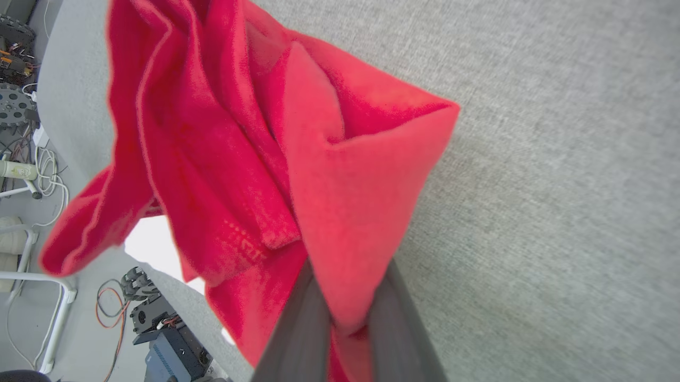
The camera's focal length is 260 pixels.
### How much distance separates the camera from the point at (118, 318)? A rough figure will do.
0.87 m.

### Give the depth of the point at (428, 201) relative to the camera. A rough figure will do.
0.12 m.

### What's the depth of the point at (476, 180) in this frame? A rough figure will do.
0.11 m.

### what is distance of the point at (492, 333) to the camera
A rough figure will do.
0.10 m.

